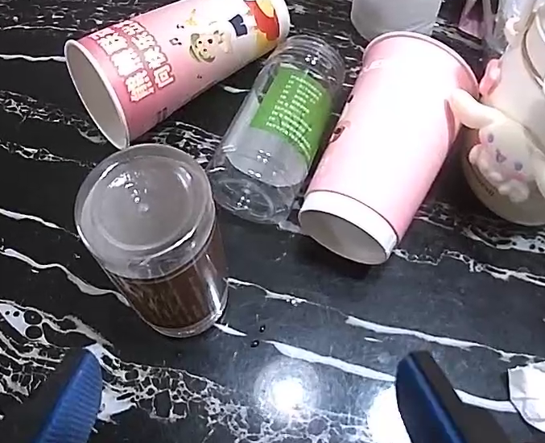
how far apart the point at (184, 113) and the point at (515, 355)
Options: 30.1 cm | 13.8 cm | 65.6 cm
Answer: 30.1 cm
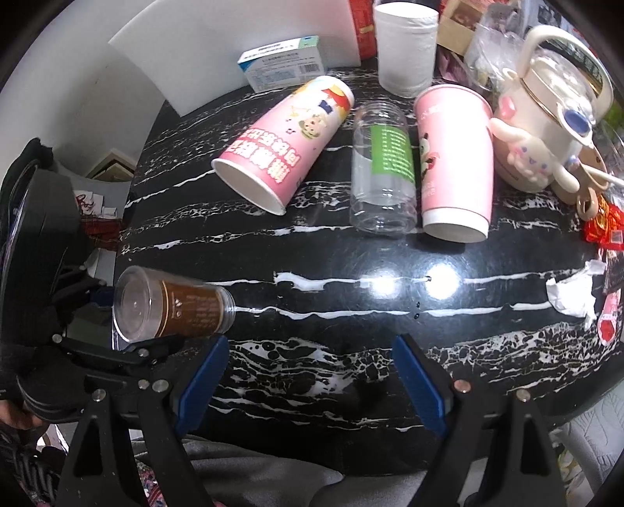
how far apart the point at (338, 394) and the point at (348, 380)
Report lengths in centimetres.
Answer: 1.7 cm
